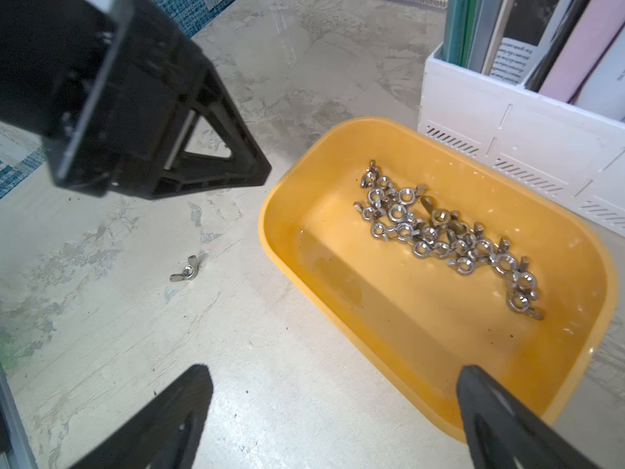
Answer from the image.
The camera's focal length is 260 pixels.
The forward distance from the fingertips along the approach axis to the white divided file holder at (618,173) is 13.8 centimetres.
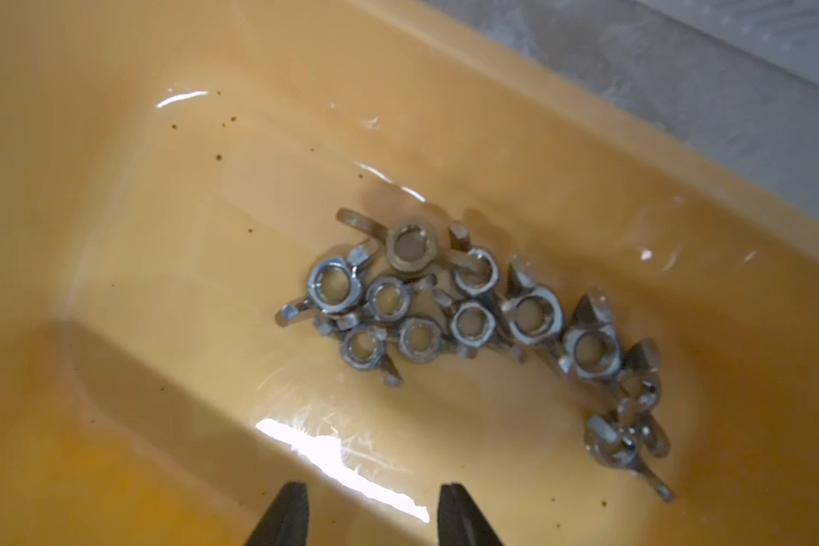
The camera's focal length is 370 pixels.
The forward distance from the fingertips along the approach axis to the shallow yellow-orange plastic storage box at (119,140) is 8.3 centimetres.
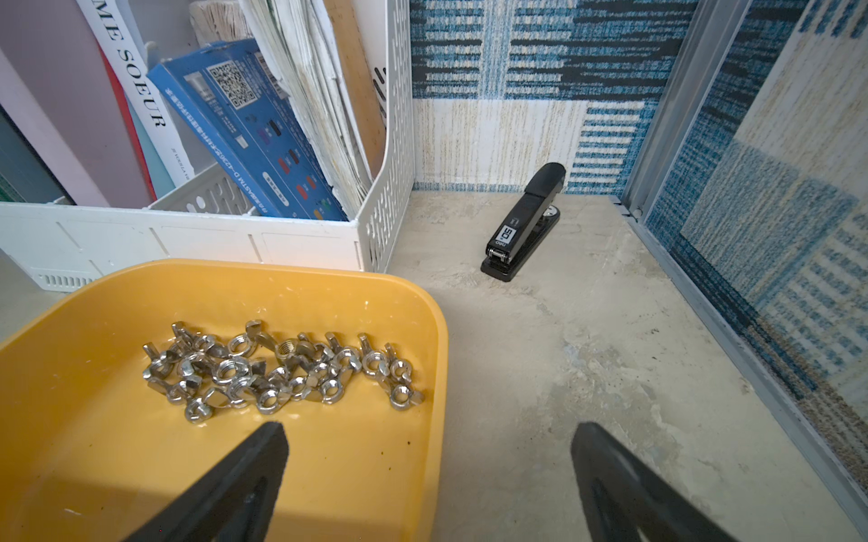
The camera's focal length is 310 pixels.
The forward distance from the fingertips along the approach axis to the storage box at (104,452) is 5.7 centimetres.
